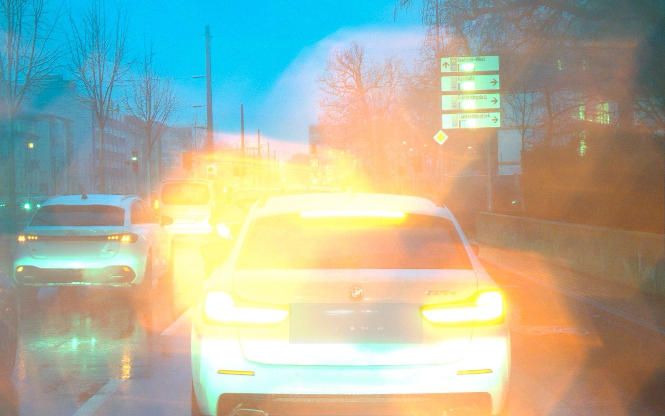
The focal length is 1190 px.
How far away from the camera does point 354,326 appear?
6.14 meters

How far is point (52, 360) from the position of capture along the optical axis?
1567cm

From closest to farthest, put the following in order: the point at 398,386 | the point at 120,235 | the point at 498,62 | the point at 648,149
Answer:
the point at 398,386 < the point at 120,235 < the point at 648,149 < the point at 498,62

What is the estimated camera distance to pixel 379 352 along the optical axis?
20.1 ft

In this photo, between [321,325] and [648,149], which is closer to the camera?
[321,325]

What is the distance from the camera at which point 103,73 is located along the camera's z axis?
1341 inches

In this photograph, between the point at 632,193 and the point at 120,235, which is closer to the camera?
the point at 120,235

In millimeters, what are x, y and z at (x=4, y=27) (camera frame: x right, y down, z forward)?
(-6546, -3513, 23852)

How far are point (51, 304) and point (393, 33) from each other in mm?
21933

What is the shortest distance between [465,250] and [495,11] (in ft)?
81.5

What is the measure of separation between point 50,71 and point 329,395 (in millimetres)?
19520

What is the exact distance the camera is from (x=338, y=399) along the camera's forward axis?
605cm

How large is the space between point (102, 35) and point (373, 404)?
29.5 metres

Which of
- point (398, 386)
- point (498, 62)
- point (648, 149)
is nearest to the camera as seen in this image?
point (398, 386)

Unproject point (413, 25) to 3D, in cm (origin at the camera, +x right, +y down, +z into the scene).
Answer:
(251, -534, 3576)

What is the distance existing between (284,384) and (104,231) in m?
10.0

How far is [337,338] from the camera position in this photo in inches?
241

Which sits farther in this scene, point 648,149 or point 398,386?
point 648,149

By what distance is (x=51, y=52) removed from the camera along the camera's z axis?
24.8m

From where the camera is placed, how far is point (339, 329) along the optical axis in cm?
613

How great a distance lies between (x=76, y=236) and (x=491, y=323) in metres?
10.4

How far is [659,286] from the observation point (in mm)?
15659

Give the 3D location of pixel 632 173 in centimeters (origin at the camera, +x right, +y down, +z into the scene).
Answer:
(596, -59, 2338)
